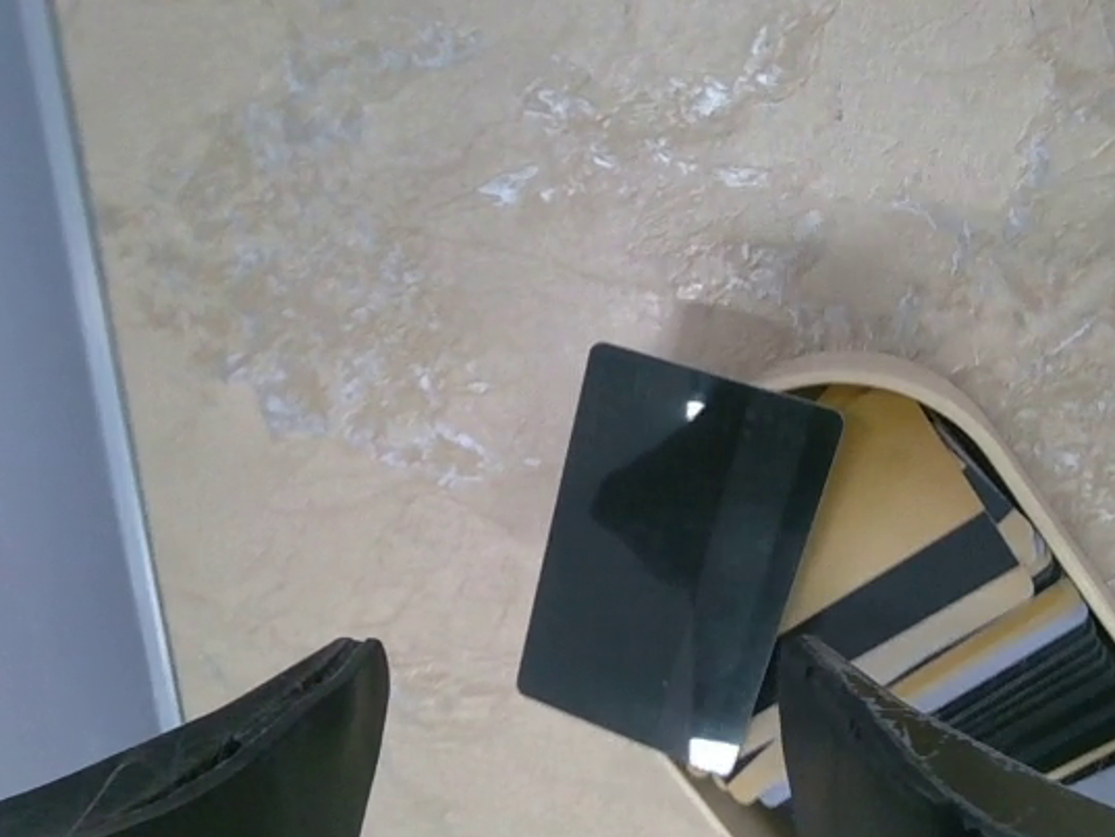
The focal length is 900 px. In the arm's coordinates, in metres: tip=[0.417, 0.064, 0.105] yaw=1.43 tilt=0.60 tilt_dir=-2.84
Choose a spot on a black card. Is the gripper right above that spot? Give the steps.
Black card: pixel (700, 451)
Where the gripper would land: (650, 562)
Offset right in the picture ≈ 0.010 m
Offset up in the picture ≈ 0.026 m
Picture right, in the arm's axes = (cos(yaw), sin(yaw)) = (cos(1.43), sin(1.43)) = (0.140, 0.990)
Picture up, in the arm's axes = (-sin(yaw), cos(yaw)) = (-0.990, 0.140)
Move = offset right * picture right + offset up * picture up = 0.010 * (0.140, 0.990) + 0.026 * (-0.990, 0.140) = (-0.024, 0.014) m
Target = tip + move = (0.417, 0.064) + (-0.024, 0.014) = (0.393, 0.078) m
Distance to move = sqrt((-0.024)^2 + 0.014^2) = 0.028 m
Lined up (within 0.02 m)? 0.028 >= 0.02, so no
